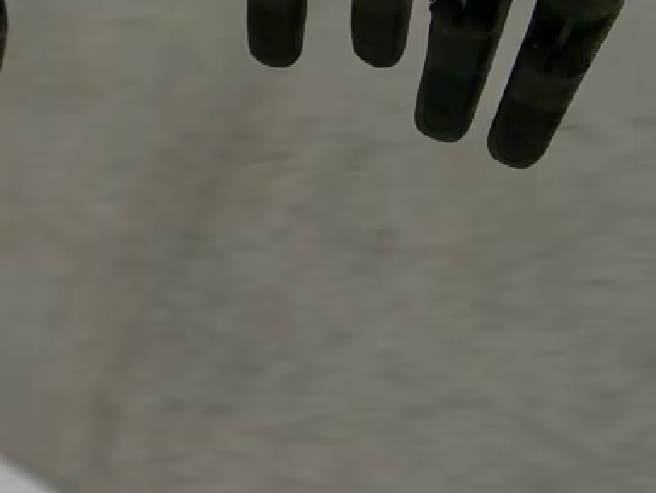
Query: I'd like the distance from the camera to pixel column 2, row 115. Measure in metres. Number only.
Result: 0.716
Query: I want to know how far pixel column 406, row 249 is from the camera. Measure in metres. Number only.
Result: 0.667
Query: Pixel column 624, row 185 — depth (metres)? Number only.
Result: 0.656
Query: Where along the depth axis is pixel column 418, row 410, counting from the camera (metres)? Number only.
Result: 0.651
Query: How far is pixel column 537, row 347 from where the picture was taken (metres)? Number only.
Result: 0.648
Query: Now find how far pixel column 16, row 17 is from pixel column 115, row 256. Measure in metres. Number only.
Result: 0.291
Query: How far does pixel column 115, row 256 lie from the point of view of this shot (metres)? Number only.
Result: 0.691
Query: Tell me if pixel column 16, row 17 is beyond 0.4 meters from the camera. Write 1 for yes and 0 for no.
Result: 1
